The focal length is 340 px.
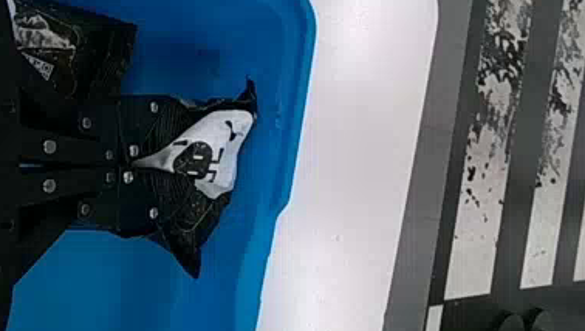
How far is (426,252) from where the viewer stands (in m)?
1.51

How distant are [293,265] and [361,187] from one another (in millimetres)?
93

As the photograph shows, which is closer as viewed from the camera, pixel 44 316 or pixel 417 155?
pixel 44 316

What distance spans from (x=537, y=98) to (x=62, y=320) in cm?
235.3

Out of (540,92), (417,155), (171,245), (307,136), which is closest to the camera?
(171,245)

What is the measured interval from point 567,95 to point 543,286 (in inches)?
49.27

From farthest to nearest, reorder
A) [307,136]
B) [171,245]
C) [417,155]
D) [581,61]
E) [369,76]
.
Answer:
[581,61], [417,155], [369,76], [307,136], [171,245]

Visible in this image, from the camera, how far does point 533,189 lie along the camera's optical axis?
6.405 feet

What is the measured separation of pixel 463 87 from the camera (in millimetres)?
1557

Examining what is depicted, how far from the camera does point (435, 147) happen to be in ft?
4.90

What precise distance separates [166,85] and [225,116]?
0.200 ft

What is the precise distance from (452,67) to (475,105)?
25.2cm

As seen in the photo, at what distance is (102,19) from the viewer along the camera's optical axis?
177mm

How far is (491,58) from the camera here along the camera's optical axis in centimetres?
164.3

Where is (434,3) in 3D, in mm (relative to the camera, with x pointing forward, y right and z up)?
(339, 146, 167)

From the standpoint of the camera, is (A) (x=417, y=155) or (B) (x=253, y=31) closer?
(B) (x=253, y=31)

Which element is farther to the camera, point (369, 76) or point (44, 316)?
point (369, 76)

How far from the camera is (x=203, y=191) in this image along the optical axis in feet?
0.63

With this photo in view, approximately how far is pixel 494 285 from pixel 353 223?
1963 mm

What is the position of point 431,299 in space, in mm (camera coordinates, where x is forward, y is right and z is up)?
(1567, 658, -638)

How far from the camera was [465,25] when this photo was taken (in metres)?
1.53

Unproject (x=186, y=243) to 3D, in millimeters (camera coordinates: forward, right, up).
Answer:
(192, -60, -45)

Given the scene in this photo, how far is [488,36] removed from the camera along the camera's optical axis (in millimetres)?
1620
